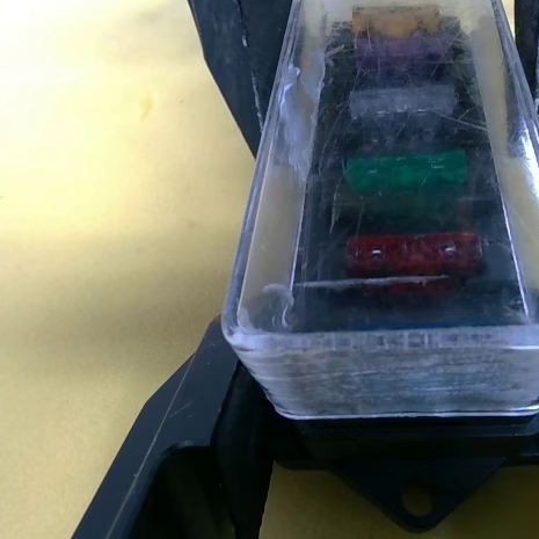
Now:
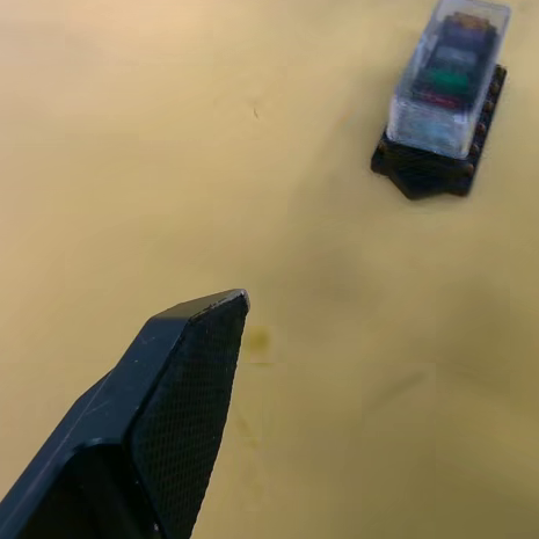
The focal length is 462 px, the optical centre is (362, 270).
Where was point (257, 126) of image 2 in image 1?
out of view
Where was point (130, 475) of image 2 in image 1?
on the gripper
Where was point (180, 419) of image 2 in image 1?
on the gripper
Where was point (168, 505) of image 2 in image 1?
on the gripper
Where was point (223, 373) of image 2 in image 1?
on the gripper
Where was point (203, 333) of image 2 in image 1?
on the gripper
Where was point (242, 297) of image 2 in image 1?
on the gripper
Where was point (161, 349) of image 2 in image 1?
on the gripper
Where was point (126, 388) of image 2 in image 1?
on the gripper
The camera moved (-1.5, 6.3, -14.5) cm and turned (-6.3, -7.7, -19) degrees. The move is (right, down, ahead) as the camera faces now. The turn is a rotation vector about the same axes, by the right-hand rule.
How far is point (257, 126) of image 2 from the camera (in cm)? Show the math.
In image 1: out of view, so can't triangulate
Estimated depth ≈ 24.9 cm
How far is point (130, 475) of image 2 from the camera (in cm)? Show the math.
In image 1: it moves with the camera, so can't triangulate
Estimated depth ≈ 5.7 cm
